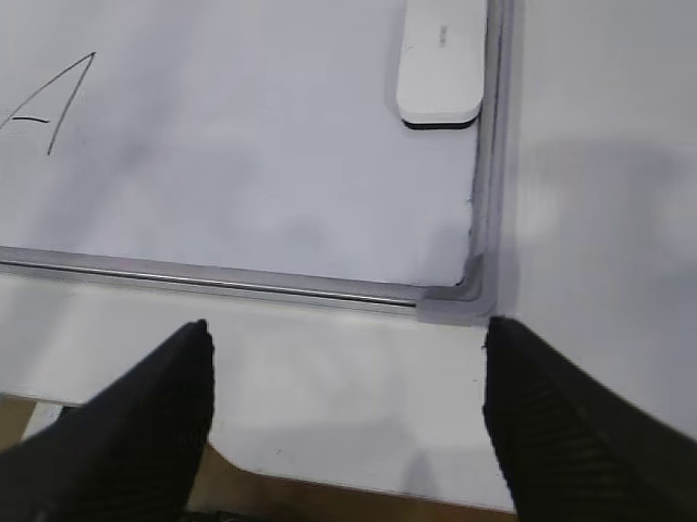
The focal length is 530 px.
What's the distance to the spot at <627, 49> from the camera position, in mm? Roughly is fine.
420 millimetres
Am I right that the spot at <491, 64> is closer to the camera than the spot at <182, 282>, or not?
no
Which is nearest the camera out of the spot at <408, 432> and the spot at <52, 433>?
the spot at <52, 433>
